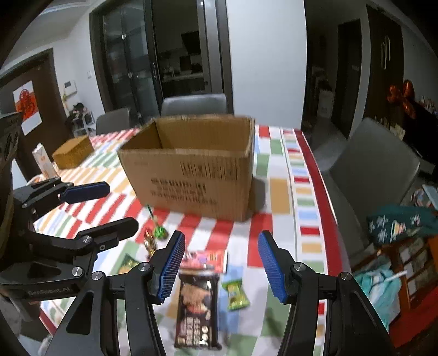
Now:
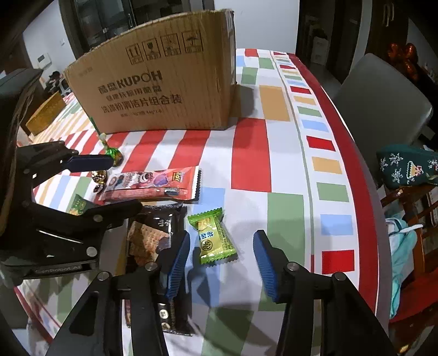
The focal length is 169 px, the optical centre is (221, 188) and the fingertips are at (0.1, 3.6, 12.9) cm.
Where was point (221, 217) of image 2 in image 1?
[241, 284]
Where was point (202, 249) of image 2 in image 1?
[230, 302]
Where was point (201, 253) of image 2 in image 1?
[229, 304]
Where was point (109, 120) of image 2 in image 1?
[154, 200]
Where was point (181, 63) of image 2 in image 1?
[220, 184]
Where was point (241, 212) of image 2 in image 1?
[253, 281]
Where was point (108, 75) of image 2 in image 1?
[162, 173]
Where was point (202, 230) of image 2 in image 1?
[230, 291]
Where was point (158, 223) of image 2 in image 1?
[203, 286]
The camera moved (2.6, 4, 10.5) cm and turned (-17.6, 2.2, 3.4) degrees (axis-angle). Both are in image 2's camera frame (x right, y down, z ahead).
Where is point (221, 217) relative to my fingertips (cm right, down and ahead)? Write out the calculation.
In image 1: (241, 284)
Lens distortion: too large to triangulate
Depth by eye ≈ 15.2 cm
Right of the camera = (x − centre x) × depth ÷ focal length = (221 − 221) × 15.2 ÷ 169 = 0.0 cm
Down from the camera = (y − centre y) × depth ÷ focal length = (217 − 188) × 15.2 ÷ 169 = 2.6 cm
From the fingertips = (right, down, depth) − fingertips = (0.0, 2.6, 15.2) − (0.1, 3.6, 12.9) = (-0.1, -1.0, 2.3) cm
Between the fingers? no
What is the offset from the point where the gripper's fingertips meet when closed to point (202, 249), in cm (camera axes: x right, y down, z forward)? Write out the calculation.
In image 1: (230, 302)
Lens distortion: too large to triangulate
Depth by eye ≈ 12.8 cm
Right of the camera ≈ -1.5 cm
Down from the camera ≈ 4.9 cm
From the fingertips = (right, down, depth) − fingertips = (-1.5, 4.9, 12.8) − (0.1, 3.6, 12.9) = (-1.6, 1.3, -0.1) cm
Between the fingers? maybe
